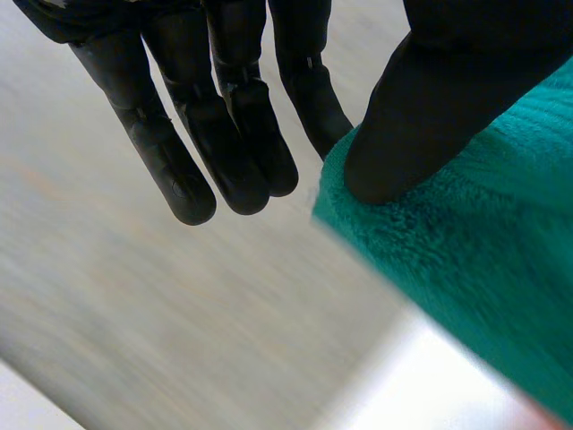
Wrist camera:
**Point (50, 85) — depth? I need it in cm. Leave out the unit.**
53.3

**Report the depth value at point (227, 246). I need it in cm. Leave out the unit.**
55.2

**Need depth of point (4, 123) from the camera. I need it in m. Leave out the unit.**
0.523

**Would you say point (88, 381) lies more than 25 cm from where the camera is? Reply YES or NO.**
YES.

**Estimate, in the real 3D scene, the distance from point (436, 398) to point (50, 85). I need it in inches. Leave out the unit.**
27.5

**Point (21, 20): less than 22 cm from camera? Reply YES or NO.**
NO.

